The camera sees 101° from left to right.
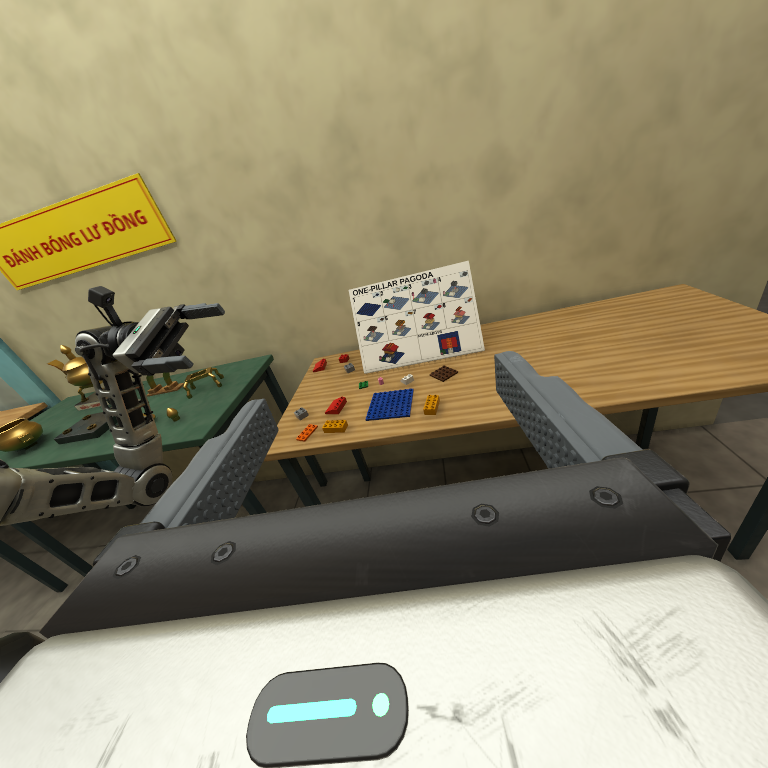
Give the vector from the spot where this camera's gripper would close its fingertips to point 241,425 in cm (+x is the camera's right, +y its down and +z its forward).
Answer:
(-5.9, 1.3, -2.0)

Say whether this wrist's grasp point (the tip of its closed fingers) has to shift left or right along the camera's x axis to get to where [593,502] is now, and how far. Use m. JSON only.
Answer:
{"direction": "right", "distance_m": 0.038}

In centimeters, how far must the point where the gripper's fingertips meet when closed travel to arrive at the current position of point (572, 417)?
8.4

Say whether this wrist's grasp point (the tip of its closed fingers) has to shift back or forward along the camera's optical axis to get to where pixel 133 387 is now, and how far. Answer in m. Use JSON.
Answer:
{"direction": "forward", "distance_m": 0.442}

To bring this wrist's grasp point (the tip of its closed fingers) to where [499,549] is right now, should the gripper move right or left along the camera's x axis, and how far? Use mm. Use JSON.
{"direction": "right", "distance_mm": 21}

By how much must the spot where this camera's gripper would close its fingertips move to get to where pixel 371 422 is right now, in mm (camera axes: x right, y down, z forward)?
(-33, 102, 713)

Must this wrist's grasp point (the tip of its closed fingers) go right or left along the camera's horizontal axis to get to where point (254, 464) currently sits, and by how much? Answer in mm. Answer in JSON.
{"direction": "left", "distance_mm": 53}

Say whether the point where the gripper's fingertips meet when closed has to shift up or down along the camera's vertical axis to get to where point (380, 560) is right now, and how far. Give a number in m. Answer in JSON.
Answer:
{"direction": "down", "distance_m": 0.025}

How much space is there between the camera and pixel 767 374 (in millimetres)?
661

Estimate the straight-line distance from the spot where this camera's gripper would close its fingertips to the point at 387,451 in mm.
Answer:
1567

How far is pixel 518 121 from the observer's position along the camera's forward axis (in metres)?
0.921

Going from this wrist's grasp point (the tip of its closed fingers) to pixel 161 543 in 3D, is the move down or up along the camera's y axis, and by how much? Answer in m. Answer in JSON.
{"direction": "down", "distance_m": 0.029}

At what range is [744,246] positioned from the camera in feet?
3.448

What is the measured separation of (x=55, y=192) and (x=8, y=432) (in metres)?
0.867

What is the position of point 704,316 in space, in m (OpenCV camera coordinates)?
(0.919, -0.194, 0.893)

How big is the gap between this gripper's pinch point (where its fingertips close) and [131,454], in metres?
0.675

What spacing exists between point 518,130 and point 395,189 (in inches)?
15.54

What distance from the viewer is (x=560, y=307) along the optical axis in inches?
47.36

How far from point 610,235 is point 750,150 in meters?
0.387

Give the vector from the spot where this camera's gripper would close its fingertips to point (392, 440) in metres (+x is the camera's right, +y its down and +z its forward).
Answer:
(0.024, 0.140, 0.650)
